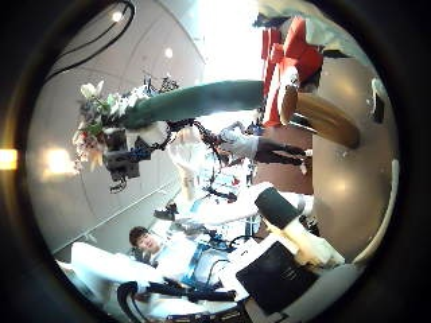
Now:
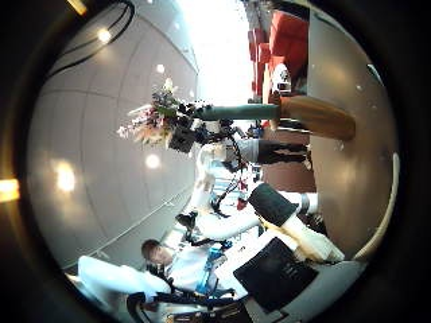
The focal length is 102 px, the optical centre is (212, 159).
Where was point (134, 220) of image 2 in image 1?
[123, 204]
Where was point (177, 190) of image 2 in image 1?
[170, 177]
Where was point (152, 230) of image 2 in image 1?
[141, 217]
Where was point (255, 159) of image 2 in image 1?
[252, 156]
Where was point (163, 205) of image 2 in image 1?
[155, 191]
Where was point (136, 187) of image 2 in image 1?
hidden
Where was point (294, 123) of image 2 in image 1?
[306, 119]
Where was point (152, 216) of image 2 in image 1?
[143, 201]
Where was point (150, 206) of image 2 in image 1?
[141, 191]
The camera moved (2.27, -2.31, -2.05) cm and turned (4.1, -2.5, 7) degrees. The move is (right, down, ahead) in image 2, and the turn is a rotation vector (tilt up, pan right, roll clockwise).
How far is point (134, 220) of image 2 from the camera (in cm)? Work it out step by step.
In image 1: (123, 204)
Lens distortion: too large to triangulate
Depth by eye ≈ 143.7 cm
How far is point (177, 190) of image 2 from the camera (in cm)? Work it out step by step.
In image 1: (170, 177)
Lens distortion: small
Corrected for the turn = (170, 177) rotated by (-4.1, 2.5, -7) degrees = (177, 189)
Shift in y = 189 − 190 = -1 px, too small to triangulate
Depth by eye ≈ 280.4 cm
